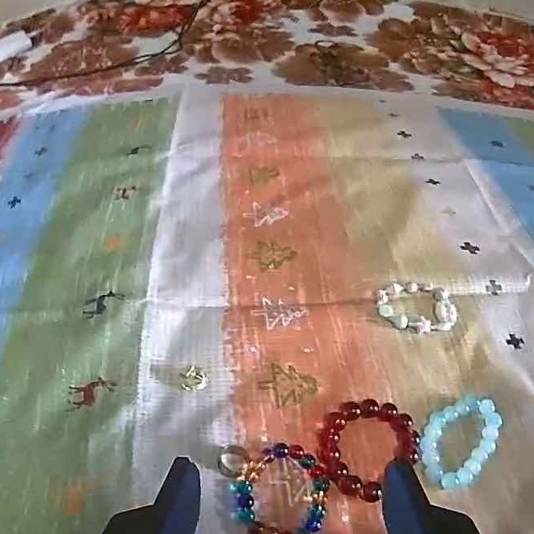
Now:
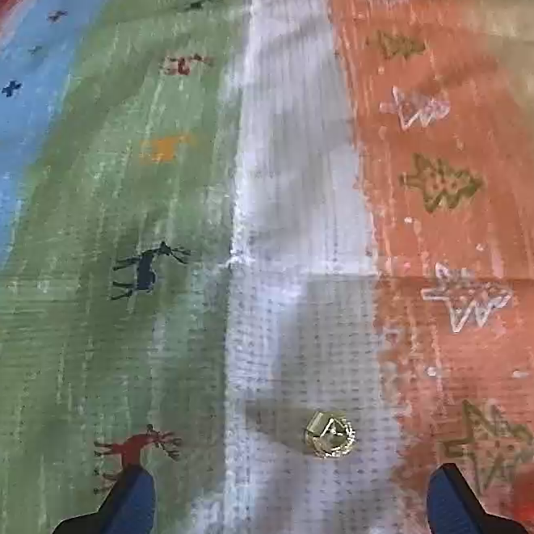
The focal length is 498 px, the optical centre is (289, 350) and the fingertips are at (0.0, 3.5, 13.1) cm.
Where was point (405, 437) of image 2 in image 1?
[236, 380]
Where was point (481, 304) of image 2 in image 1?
[286, 315]
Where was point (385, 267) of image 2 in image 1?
[232, 301]
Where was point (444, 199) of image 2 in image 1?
[272, 264]
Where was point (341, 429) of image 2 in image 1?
[199, 376]
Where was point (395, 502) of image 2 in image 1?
[228, 410]
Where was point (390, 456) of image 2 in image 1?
[227, 389]
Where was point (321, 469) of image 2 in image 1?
[189, 395]
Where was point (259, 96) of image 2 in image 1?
[170, 211]
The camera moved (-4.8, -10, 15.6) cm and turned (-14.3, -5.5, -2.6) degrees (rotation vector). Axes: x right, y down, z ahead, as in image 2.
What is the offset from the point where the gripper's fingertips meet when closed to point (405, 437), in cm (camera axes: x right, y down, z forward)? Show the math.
Match in image 1: (236, 380)
Lens distortion: small
Corrected for the turn = (236, 380) rotated by (14.3, 5.5, 2.6) degrees = (285, 253)
Parallax in y = 253 − 437 = -184 px
Pixels from centre = 253 − 350 = -97 px
Depth = (focal length × move down − pixels from centre × move ahead) ÷ parallax = (498 × (-10) − (-97) × 15.6) ÷ (-184) = (-4980 − (-1513.2)) ÷ (-184) = -3466.8 ÷ (-184) = 18.8 cm
Right of the camera ≈ 4.6 cm
Down from the camera ≈ 3.4 cm
From the fingertips = (right, down, depth) − fingertips = (4.6, 3.4, 18.8) − (0.0, 3.5, 13.1) = (4.6, -0.1, 5.7) cm
Between the fingers? no
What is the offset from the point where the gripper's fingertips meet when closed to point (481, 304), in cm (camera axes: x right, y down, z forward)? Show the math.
Match in image 1: (286, 315)
Lens distortion: too large to triangulate
Depth by eye ≈ 20.8 cm
Right of the camera ≈ 8.5 cm
Down from the camera ≈ -2.0 cm
From the fingertips = (right, down, depth) − fingertips = (8.5, -2.0, 20.8) − (0.0, 3.5, 13.1) = (8.5, -5.5, 7.7) cm
Between the fingers? no
